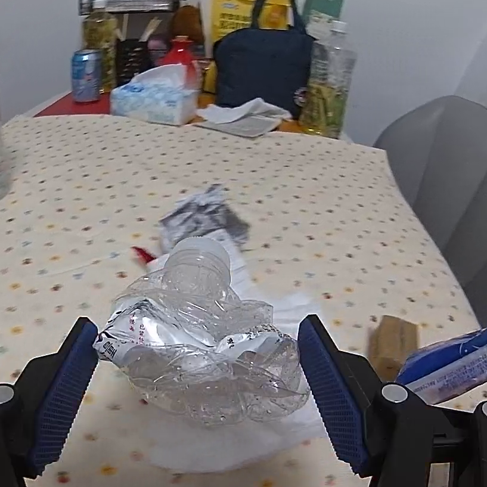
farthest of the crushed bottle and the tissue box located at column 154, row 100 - the tissue box
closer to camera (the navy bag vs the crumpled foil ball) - the crumpled foil ball
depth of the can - 70.3 cm
